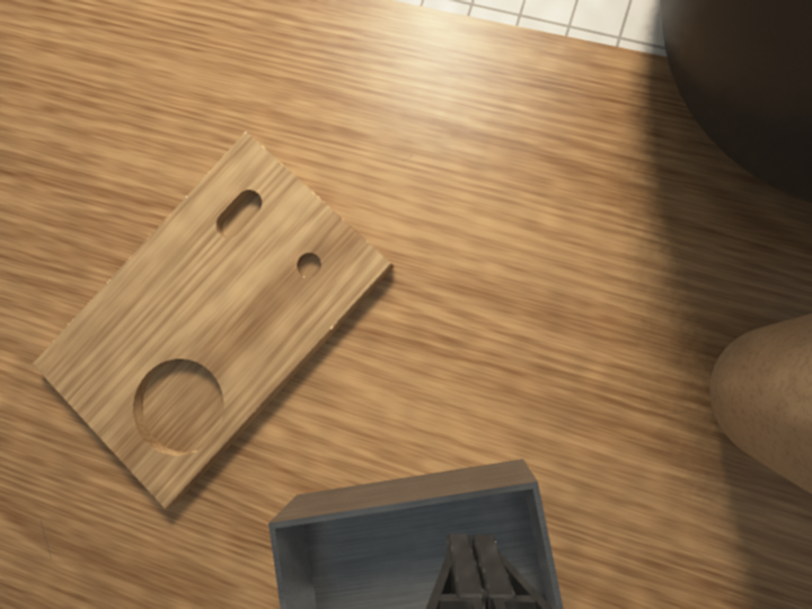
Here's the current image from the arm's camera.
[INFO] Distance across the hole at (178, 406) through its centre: 1.6 inches
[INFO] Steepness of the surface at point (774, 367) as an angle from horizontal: 83 degrees
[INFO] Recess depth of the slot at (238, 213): 0.2 inches
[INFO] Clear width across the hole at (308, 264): 0.4 inches
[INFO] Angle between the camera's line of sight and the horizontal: 83 degrees
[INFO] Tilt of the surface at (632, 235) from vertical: 90 degrees
